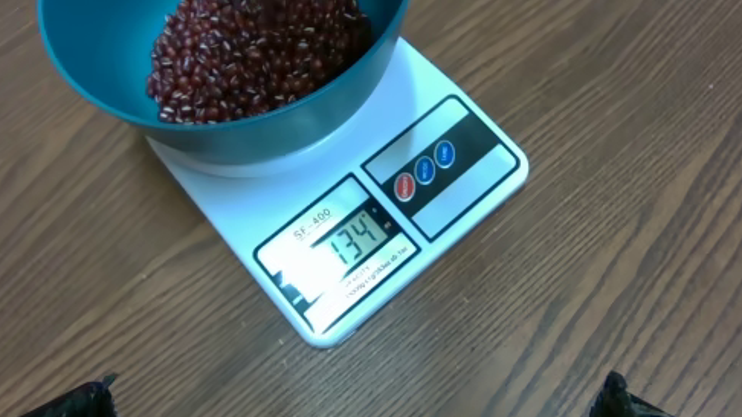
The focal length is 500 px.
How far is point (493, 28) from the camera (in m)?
0.314
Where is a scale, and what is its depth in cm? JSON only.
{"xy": [336, 217], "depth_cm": 25.7}
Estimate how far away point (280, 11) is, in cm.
26.1
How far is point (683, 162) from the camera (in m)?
0.274
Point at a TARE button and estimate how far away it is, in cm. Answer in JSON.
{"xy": [405, 188], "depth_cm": 26.1}
